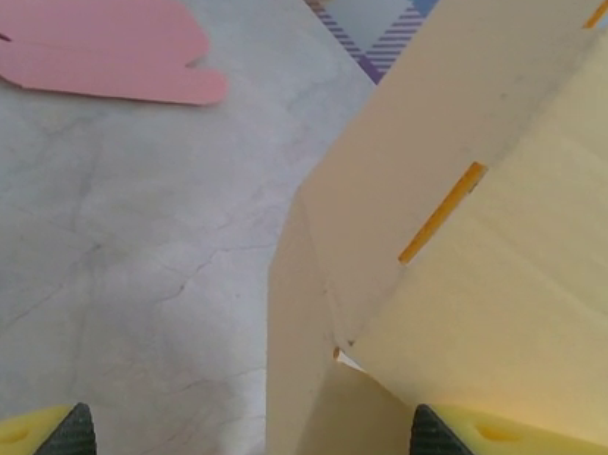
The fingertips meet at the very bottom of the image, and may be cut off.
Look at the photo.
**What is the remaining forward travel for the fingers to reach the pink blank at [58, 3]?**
0.386 m

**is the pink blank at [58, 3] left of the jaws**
yes

